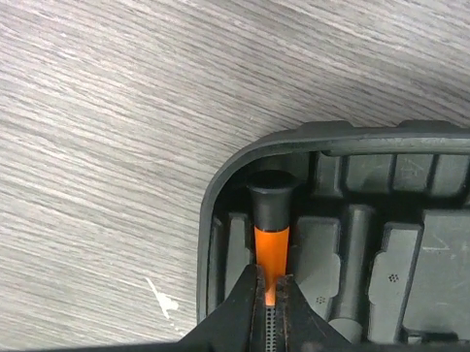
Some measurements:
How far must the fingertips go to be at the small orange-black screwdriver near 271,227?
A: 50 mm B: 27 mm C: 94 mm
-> B: 27 mm
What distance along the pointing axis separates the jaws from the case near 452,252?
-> 10 mm.
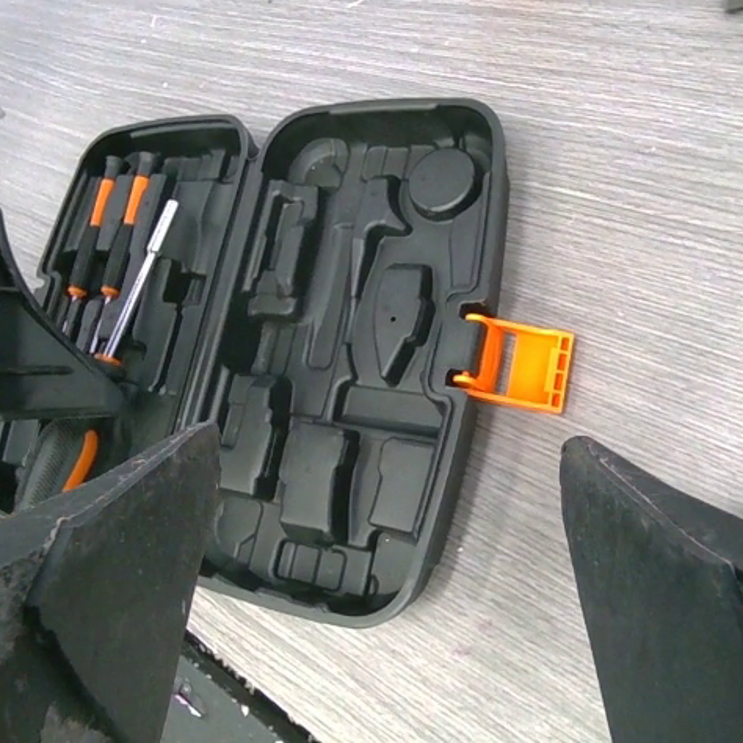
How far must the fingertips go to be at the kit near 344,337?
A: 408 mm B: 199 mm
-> B: 199 mm
